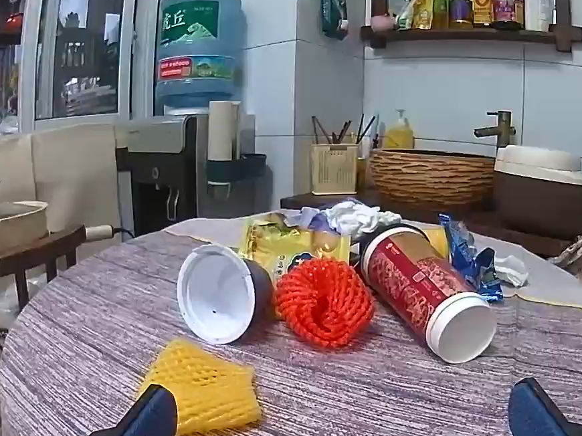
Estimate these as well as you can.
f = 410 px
Does the tipped red paper cup at (428,298) measure less than 0.03 m in width?
A) Yes
B) No
=> B
Imagine the robot picked up the woven basket at (431,178) and placed it at the blue wrapper. Would it have moved the object closer to the camera or farther from the camera?
A) closer
B) farther
=> A
Horizontally in the photo, is the path from the tipped purple cup at (221,295) to the tipped red paper cup at (428,298) to the right or to the left?
A) left
B) right
=> B
Using the woven basket at (431,178) as the baseline, is the tipped red paper cup at (428,298) farther from the camera or closer to it?
A) closer
B) farther
=> A
On the screen, which way vertically is the tipped red paper cup at (428,298) from the woven basket at (431,178)? Up or down?
A) up
B) down
=> B
Against the tipped purple cup at (221,295), is the blue wrapper positioned right or left in this shot?
A) right
B) left
=> A
To put the tipped purple cup at (221,295) where the woven basket at (431,178) is, should it go right or left in the photo?
A) right
B) left
=> A
Is the tipped purple cup at (221,295) farther from the camera than the woven basket at (431,178)? Select farther if so, closer if not.
A) farther
B) closer
=> B
